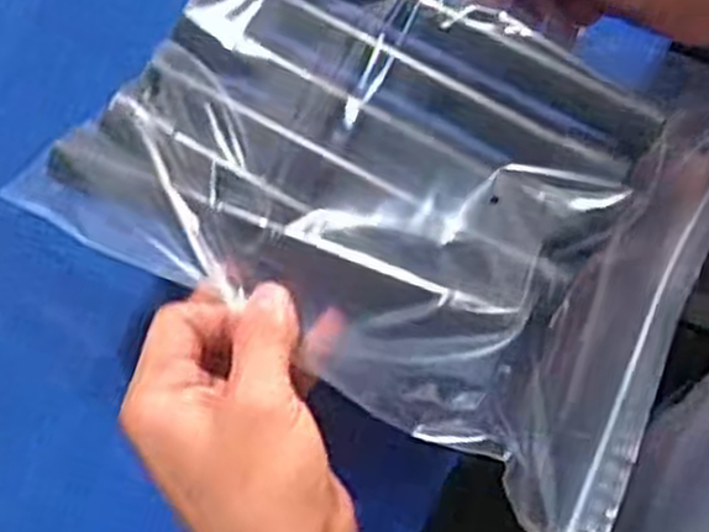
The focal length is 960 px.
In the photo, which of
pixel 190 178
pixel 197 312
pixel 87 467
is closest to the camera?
pixel 197 312

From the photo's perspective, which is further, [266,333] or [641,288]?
[641,288]

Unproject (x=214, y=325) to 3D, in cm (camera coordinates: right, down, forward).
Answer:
(-5.6, 2.3, 39.7)

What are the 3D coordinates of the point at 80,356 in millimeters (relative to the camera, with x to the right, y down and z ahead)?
(-146, 47, 530)

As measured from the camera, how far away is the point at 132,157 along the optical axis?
43.6cm

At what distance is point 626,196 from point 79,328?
0.30 m

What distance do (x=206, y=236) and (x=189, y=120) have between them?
0.219 feet

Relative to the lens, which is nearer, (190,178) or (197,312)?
(197,312)

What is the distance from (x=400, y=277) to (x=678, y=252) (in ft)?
0.41

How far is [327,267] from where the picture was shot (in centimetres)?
41.5

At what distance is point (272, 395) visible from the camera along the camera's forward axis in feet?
1.18

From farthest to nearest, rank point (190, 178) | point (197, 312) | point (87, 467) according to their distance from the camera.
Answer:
point (87, 467), point (190, 178), point (197, 312)

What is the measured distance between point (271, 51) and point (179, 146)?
2.59 inches

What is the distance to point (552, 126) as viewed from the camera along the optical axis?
1.394 feet

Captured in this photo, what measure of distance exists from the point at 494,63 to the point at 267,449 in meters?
0.20

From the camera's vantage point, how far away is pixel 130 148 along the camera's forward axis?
43.9 cm

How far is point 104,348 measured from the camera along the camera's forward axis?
0.53 metres

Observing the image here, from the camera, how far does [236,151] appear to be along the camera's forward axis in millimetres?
448

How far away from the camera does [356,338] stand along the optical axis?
39.3 cm

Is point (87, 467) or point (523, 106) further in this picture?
point (87, 467)

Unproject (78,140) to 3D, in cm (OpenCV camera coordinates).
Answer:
(-12.5, -5.7, 44.1)

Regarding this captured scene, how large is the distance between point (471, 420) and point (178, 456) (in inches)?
4.52

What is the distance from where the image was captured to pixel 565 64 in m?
0.41
